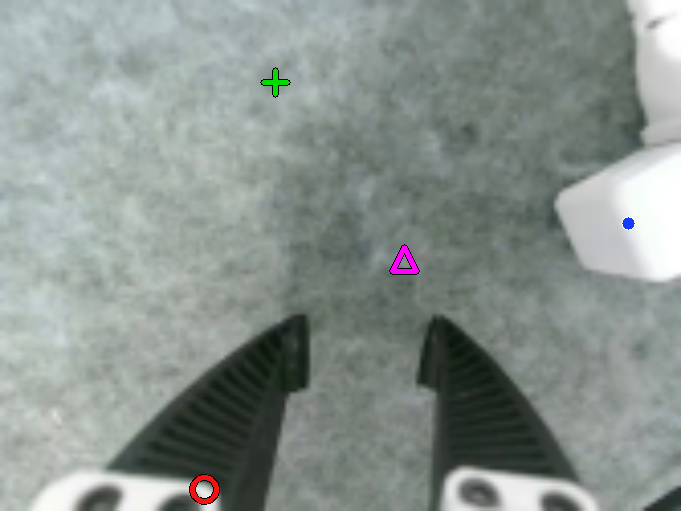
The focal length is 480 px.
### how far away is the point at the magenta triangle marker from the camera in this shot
About 12.4 cm.

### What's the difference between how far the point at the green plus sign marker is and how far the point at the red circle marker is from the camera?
About 4.0 cm.

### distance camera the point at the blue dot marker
About 9.2 cm.

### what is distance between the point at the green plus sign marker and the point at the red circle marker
About 8.5 cm.

